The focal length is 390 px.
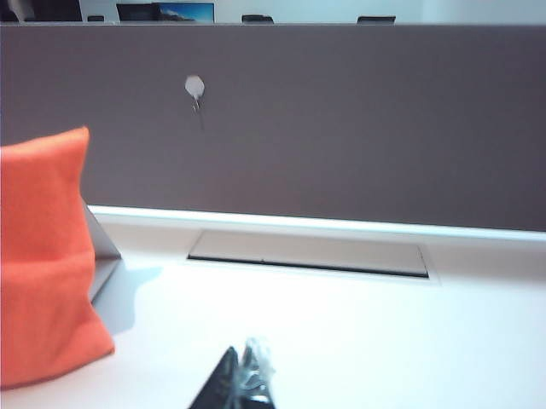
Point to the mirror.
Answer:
(104, 247)

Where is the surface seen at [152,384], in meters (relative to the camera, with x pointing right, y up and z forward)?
(-0.128, -0.186, 0.399)

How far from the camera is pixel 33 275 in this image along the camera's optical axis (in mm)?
387

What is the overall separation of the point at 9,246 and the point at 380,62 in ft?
1.71

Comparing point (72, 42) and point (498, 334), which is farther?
point (72, 42)

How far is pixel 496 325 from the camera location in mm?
477

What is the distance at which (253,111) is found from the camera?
62.3 centimetres

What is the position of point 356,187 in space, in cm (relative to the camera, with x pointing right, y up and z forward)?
(13.3, 2.6, 65.9)

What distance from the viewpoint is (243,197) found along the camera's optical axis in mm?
694

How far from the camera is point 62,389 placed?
39.3cm

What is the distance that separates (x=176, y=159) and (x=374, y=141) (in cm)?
33.7

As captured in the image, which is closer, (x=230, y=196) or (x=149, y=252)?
(x=149, y=252)

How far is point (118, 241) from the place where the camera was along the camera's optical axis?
666mm

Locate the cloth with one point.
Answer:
(43, 265)

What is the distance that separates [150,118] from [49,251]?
31.5 centimetres

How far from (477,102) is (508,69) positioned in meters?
0.06

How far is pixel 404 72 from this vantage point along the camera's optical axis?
570 mm

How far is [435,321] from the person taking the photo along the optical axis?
48.4 centimetres

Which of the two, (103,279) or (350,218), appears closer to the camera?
(103,279)
